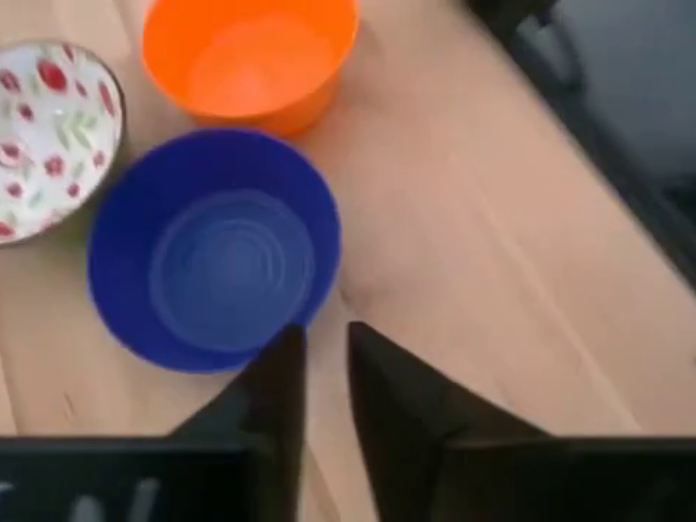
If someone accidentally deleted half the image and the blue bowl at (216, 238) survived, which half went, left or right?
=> right
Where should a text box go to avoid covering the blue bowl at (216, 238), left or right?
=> right
